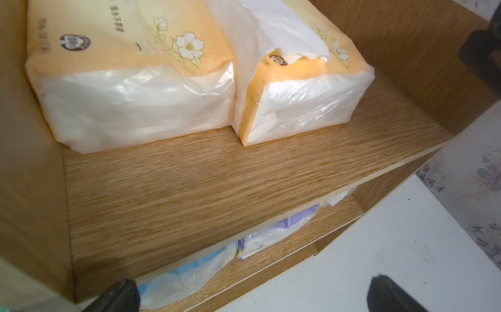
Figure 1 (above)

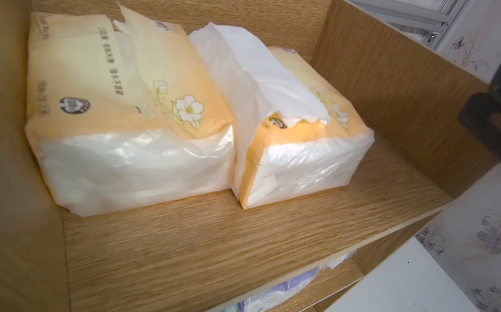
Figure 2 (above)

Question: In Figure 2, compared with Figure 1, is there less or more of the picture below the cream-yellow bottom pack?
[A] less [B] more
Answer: [A]

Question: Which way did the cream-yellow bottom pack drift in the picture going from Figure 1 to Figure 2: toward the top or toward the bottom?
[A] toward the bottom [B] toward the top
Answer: [A]

